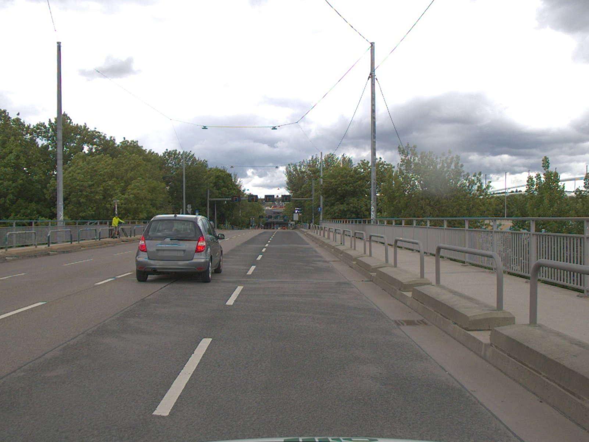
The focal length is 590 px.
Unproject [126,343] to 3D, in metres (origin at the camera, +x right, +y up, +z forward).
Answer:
(-2.02, -1.39, 7.15)

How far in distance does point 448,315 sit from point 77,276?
10885 mm

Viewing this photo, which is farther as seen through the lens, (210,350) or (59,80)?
(59,80)

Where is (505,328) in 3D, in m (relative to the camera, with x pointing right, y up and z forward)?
(2.30, -1.11, 6.45)

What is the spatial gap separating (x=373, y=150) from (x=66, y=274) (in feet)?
81.2

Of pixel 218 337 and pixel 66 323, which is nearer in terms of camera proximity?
pixel 218 337

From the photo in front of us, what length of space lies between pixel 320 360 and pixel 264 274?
10.0 metres

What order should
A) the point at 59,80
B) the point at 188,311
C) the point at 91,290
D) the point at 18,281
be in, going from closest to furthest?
the point at 188,311 < the point at 91,290 < the point at 18,281 < the point at 59,80

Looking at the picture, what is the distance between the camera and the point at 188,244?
1318 centimetres

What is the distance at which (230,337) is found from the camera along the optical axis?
755cm

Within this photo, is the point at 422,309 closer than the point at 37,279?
Yes

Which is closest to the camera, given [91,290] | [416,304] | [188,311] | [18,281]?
[188,311]

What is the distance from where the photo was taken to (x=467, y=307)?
314 inches

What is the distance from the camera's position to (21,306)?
10.0 m

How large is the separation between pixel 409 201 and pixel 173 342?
29365 millimetres

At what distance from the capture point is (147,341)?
7.30m

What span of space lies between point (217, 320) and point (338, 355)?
2.69 meters

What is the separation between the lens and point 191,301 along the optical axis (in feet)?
35.8

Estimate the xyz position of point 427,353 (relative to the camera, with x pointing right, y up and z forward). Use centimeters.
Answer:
(154, -146, 684)

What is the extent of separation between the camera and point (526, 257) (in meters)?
13.0

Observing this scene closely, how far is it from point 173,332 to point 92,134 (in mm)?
76834

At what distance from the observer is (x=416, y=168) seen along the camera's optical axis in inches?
1393

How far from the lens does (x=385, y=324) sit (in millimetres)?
8722
